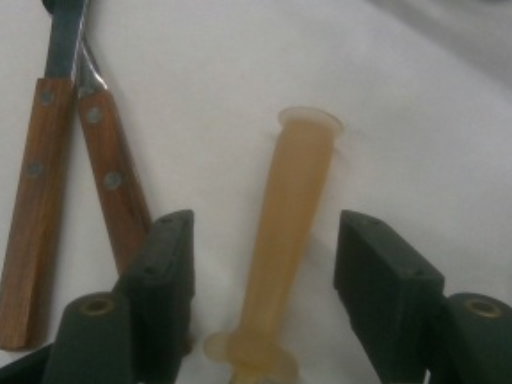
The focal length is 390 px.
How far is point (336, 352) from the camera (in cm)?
11.8
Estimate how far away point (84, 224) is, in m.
0.140
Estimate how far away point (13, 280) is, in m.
0.128
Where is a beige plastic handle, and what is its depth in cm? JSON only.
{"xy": [246, 347], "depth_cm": 9.2}
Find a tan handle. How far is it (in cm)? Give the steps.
Pixel: (36, 219)
Endpoints: (14, 349), (62, 81)
Span in pixels = √((62 - 14)² + (349 - 81)²) = 272 px
True span ≈ 9.4 cm
Distance = focal length × true span / span in pixels = 390 × 9.4 / 272 = 13.5 cm
